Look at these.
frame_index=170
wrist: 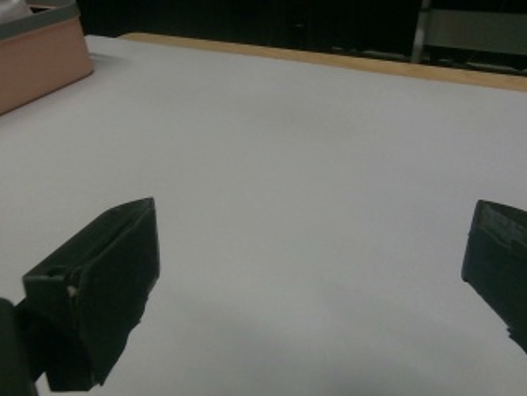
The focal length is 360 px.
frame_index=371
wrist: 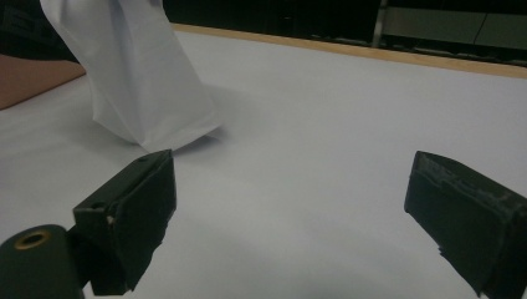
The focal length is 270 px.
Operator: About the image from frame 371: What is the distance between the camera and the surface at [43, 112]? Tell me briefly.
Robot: Roughly 0.348 metres from the viewpoint.
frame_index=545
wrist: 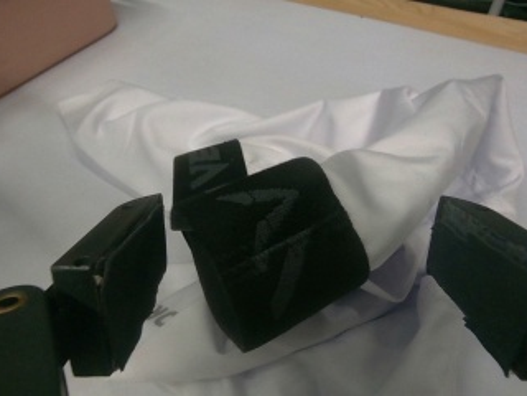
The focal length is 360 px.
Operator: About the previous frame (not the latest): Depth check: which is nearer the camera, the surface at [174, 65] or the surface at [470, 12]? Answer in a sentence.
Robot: The surface at [174, 65] sits closer.
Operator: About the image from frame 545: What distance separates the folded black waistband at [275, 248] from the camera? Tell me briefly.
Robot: Close to 0.080 metres.
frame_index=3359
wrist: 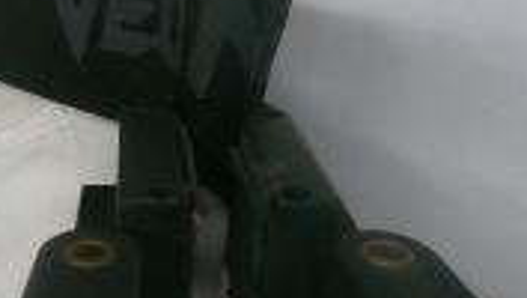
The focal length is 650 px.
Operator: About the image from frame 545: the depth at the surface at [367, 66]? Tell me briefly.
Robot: 0.297 metres or so.
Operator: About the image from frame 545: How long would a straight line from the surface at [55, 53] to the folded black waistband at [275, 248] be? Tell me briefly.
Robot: About 0.358 metres.
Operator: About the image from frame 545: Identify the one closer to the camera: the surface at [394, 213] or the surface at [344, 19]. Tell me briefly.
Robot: Closer: the surface at [394, 213]
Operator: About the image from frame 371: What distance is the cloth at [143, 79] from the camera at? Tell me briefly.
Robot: 0.237 metres or so.
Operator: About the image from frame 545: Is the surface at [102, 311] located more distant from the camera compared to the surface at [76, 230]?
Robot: No.
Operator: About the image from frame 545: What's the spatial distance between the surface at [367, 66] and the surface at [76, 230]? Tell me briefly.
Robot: About 0.252 metres, straight-line.
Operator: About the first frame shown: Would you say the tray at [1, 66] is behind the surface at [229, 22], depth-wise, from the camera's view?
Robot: No.
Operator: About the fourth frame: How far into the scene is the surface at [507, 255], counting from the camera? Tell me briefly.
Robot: Approximately 0.132 metres.
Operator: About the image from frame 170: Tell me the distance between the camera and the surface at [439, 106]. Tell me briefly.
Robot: 0.355 metres.
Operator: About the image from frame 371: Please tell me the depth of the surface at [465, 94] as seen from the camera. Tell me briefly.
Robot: 0.322 metres, roughly.
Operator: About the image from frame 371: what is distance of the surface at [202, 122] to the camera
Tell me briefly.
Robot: Maybe 0.264 metres.
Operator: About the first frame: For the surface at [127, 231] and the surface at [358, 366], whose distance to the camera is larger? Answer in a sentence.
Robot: The surface at [358, 366] is the farther one.
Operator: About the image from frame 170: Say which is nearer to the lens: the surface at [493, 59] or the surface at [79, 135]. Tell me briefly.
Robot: Should be the surface at [79, 135].
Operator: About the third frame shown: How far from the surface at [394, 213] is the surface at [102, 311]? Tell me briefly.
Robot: Approximately 0.072 metres.
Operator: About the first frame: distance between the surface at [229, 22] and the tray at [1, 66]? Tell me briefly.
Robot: Roughly 1.367 metres in a straight line.
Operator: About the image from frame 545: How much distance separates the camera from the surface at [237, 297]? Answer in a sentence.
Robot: That's 0.077 metres.
